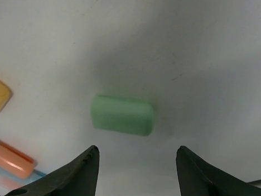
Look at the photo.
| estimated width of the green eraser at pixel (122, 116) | 0.023 meters. |
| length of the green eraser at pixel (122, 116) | 0.041 meters. |
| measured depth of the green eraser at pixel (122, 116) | 0.139 meters. |
